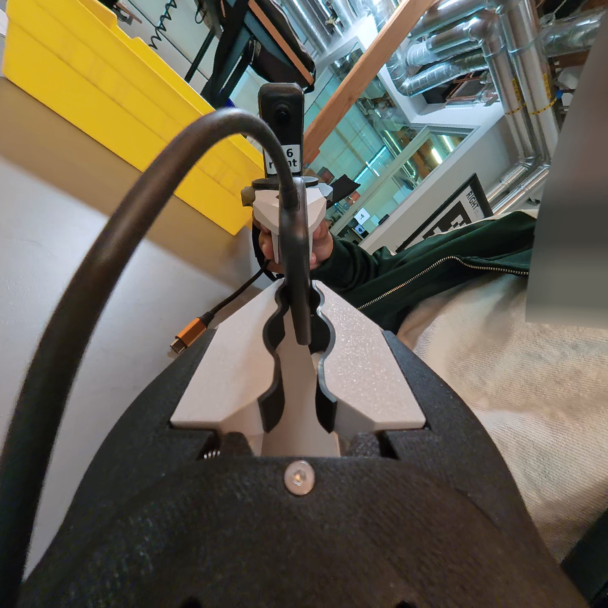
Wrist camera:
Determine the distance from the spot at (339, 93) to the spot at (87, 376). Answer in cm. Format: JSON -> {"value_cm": 303.5}
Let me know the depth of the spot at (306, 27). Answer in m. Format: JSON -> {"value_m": 4.642}
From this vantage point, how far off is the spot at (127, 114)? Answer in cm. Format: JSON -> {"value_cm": 27.7}
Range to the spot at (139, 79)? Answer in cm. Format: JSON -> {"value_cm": 25.9}
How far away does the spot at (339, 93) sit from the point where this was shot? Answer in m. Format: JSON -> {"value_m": 2.374}
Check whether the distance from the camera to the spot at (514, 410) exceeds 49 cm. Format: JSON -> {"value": false}
